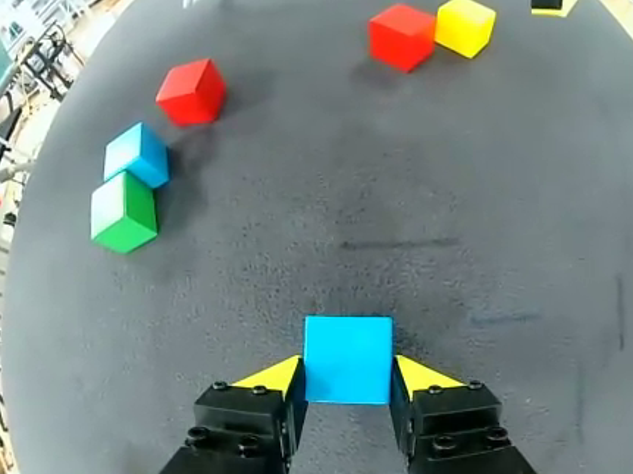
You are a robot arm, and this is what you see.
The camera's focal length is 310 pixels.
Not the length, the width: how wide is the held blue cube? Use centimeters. 2.9 centimeters
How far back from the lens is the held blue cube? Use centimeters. 9.6 centimeters
